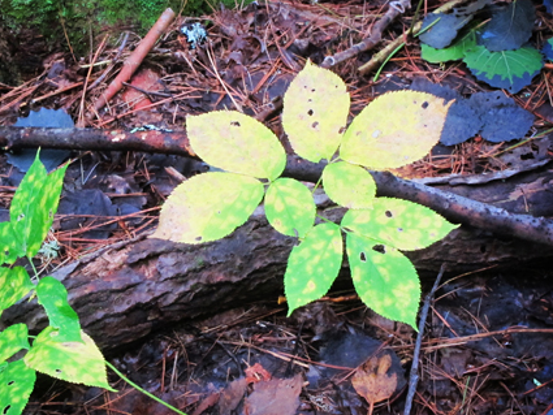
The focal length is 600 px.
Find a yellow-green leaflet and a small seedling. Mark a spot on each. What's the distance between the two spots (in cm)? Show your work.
Yellow-green leaflet: at (398, 224), depth ≈ 31.1 cm
Small seedling: at (341, 182), depth ≈ 31.1 cm
Difference in the image plane ≈ 3.6 cm
Depth difference = 31.1 − 31.1 = 0.0 cm
Distance = √(difference in the image plane² + depth difference²) = √(3.6² + 0.0²) = 3.6 cm
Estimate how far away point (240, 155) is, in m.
0.32
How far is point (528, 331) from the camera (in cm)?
46.3
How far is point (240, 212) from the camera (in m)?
0.31
